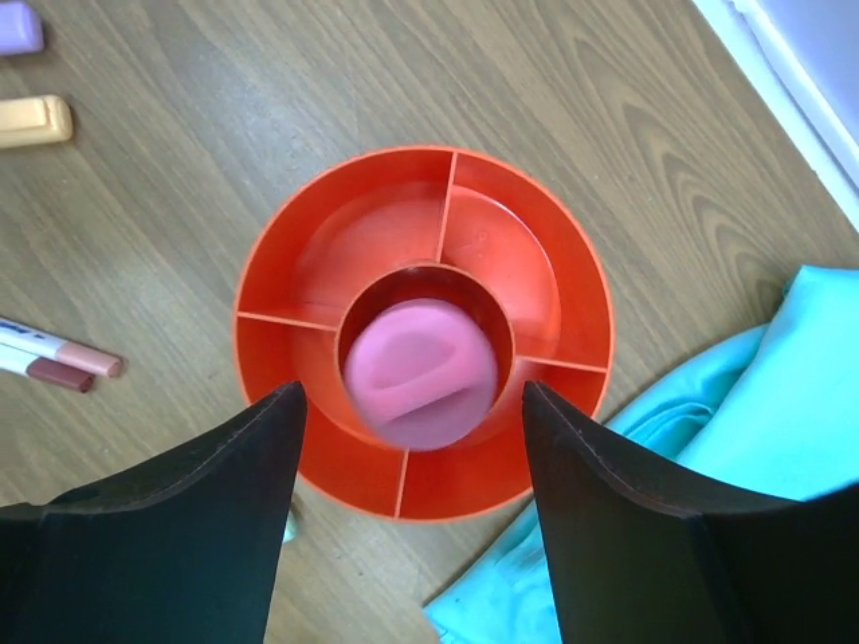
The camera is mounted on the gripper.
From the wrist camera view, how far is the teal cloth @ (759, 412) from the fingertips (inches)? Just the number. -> 8.6
